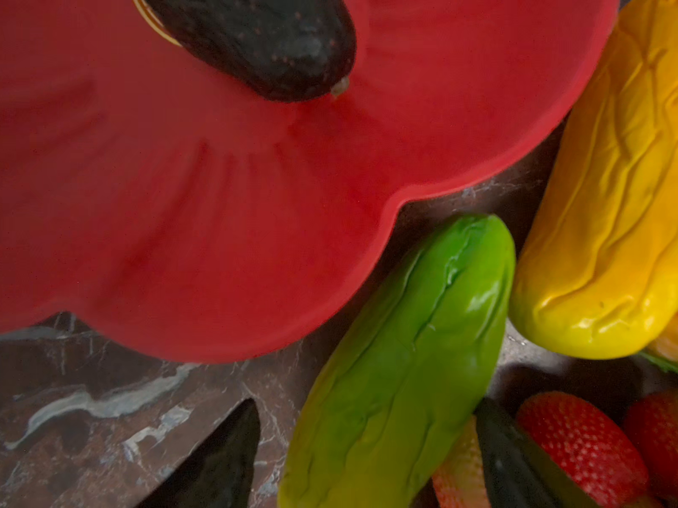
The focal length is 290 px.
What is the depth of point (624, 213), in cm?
8.3
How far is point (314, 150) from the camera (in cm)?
10.5
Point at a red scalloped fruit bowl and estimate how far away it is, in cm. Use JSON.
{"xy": [180, 208], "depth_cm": 9.8}
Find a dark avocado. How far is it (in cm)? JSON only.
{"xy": [285, 45], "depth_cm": 7.7}
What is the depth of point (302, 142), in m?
0.11
